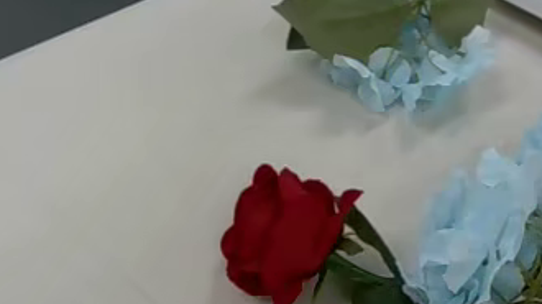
- For a robot that picked up the red flower at (276,234), which way would it carry it to reach the blue flower at (475,244), left or right in the frame?
[a] left
[b] right
- [b]
- Is the width of the red flower at (276,234) greater than 10cm?
[a] Yes
[b] No
- [b]
